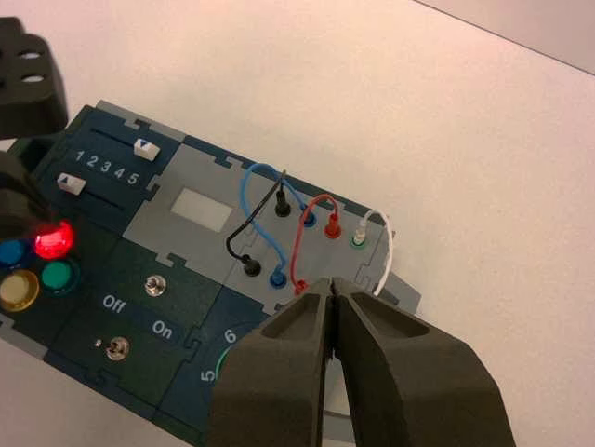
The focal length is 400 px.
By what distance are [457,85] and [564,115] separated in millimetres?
127

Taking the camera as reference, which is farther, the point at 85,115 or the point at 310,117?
the point at 310,117

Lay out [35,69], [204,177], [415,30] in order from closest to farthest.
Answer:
[35,69]
[204,177]
[415,30]

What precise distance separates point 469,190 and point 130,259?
0.343 meters

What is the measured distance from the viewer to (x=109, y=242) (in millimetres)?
330

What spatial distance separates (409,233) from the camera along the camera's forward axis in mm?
407

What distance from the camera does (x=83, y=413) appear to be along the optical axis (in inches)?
13.68

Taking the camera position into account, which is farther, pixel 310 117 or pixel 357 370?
pixel 310 117

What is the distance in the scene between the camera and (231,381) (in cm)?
7.2

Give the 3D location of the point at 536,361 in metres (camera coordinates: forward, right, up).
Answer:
(0.357, 0.221, -0.128)

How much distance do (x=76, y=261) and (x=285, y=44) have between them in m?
0.357

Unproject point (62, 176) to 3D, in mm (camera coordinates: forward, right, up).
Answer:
(338, -199, 40)

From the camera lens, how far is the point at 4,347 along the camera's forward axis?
378mm

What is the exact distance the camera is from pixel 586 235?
0.400 metres

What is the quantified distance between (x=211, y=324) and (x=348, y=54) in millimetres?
371

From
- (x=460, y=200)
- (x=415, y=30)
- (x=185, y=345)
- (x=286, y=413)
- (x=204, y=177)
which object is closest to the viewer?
(x=286, y=413)

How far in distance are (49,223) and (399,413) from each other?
305 mm

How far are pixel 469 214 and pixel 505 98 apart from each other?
164 millimetres

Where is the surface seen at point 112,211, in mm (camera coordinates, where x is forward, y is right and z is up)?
(340, -158, 10)

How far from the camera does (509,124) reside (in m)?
0.451

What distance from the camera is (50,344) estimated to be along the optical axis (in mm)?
303

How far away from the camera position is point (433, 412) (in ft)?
0.225
